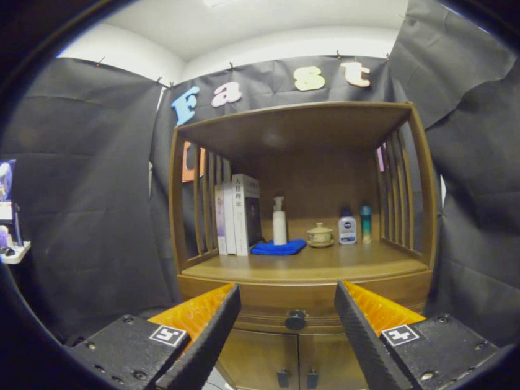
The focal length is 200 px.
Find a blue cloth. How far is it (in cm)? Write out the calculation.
Position in the image: (266, 248)
Edge pixels: (251, 249), (304, 246)
Size in the image = √((304 − 251)² + (249 − 246)²) = 53 px
True size ≈ 15.8 cm
Depth = focal length × true size / size in the image = 200 × 15.8 / 53 = 59.6 cm
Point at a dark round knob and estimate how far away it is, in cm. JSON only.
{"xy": [294, 323], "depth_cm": 28.8}
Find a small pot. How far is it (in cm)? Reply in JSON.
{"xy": [318, 233], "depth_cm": 60.9}
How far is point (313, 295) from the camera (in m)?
0.326
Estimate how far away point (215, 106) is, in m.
1.158
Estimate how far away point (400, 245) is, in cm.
46.1
